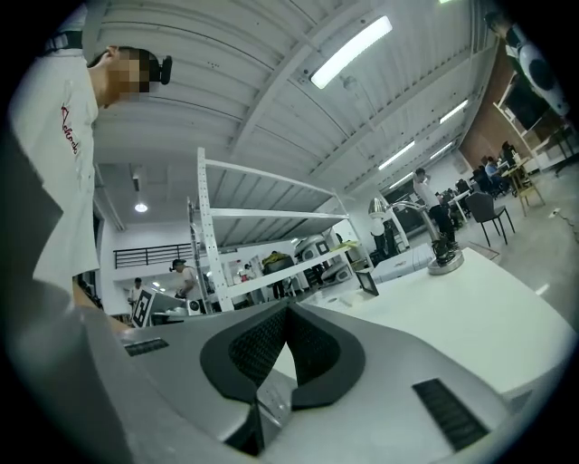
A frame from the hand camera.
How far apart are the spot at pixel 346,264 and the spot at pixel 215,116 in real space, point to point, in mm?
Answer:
The distance is about 2580 mm.
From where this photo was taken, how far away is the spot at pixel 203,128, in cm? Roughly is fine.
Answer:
Its depth is about 137 cm.
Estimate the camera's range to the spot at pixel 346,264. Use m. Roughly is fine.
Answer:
1.72 m from the camera.
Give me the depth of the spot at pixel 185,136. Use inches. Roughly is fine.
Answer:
Looks like 53 in.
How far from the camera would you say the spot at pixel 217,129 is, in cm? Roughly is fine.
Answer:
It's 148 cm away.
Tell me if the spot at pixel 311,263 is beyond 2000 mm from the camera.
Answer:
no
